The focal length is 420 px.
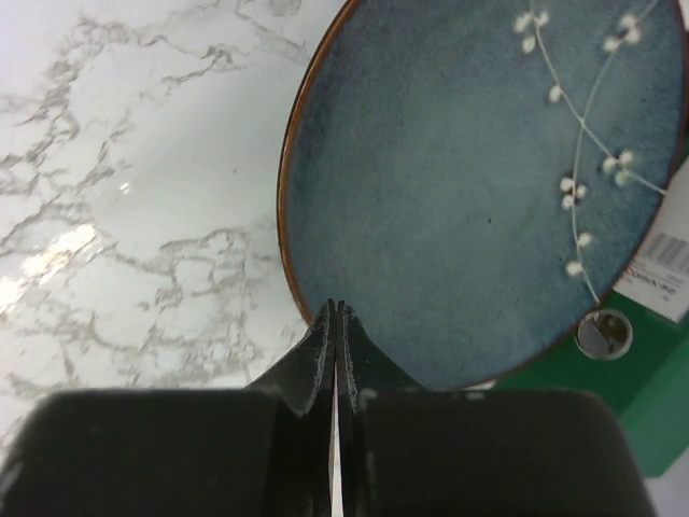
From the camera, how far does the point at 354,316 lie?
135 millimetres

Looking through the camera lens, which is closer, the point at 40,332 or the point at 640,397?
the point at 40,332

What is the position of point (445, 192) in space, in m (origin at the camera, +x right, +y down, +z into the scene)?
(0.047, -0.031, 0.194)

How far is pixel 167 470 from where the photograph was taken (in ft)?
0.102

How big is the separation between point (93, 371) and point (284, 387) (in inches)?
5.23

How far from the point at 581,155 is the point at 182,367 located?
21.9 centimetres

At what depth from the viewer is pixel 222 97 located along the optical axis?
5.94 inches

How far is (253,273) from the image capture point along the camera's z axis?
0.599ft

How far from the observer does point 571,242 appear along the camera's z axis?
0.226 metres

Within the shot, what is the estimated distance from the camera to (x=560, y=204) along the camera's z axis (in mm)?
218

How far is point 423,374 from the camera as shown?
0.710 feet

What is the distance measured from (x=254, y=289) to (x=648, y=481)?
0.450m

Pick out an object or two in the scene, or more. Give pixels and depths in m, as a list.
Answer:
- dark plate (484,184): 0.200 m

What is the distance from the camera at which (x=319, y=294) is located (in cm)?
18.8

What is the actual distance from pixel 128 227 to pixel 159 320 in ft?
0.138

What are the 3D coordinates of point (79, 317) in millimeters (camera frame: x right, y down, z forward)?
(-103, 22, 163)

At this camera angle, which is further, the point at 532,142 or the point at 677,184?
the point at 677,184

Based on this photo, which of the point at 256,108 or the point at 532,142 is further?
the point at 532,142
